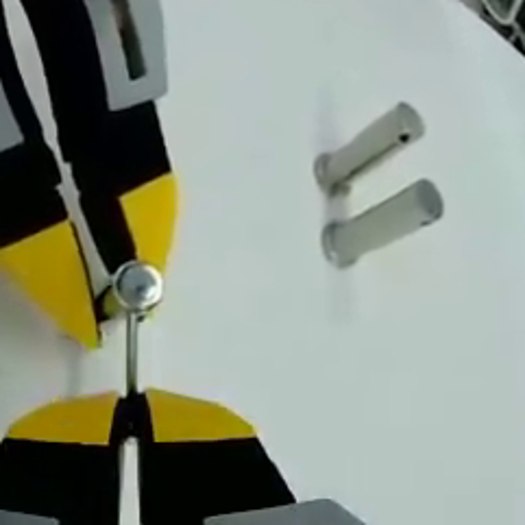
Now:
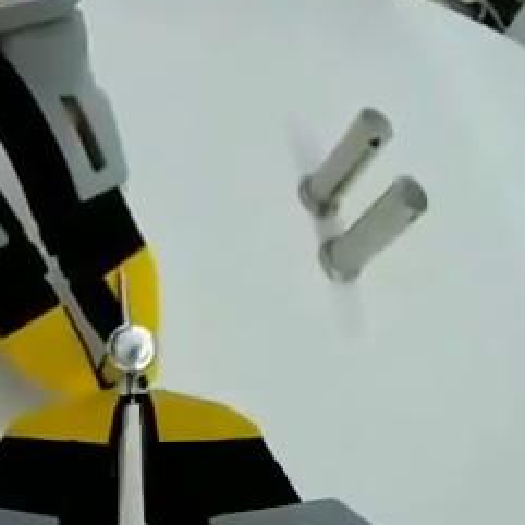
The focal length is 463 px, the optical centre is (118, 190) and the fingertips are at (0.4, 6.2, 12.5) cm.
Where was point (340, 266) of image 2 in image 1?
[340, 252]
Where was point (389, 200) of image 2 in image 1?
[404, 199]
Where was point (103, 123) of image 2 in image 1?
[150, 27]
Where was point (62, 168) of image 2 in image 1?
[95, 70]
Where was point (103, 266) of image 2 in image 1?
[120, 186]
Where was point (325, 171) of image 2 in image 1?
[346, 152]
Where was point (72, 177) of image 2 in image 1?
[106, 82]
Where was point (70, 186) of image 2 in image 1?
[102, 91]
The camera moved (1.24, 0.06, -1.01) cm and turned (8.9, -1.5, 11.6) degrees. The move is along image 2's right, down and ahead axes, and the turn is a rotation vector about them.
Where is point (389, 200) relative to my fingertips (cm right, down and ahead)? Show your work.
In image 1: (404, 199)
Lens distortion: too large to triangulate
Estimated depth ≈ 17.7 cm
Right of the camera ≈ 11.7 cm
Down from the camera ≈ 0.4 cm
Offset = (right, down, depth) - fingertips = (11.7, 0.4, 17.7) - (0.4, 6.2, 12.5) = (11.3, -5.8, 5.2) cm
Is that point where the fingertips would close? no
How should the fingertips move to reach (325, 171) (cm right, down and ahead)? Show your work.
In image 1: (346, 152)
Lens distortion: too large to triangulate
Estimated depth ≈ 22.7 cm
Right of the camera ≈ 10.9 cm
Down from the camera ≈ -1.0 cm
Offset = (right, down, depth) - fingertips = (10.9, -1.0, 22.7) - (0.4, 6.2, 12.5) = (10.5, -7.2, 10.2) cm
Is that point where the fingertips would close? no
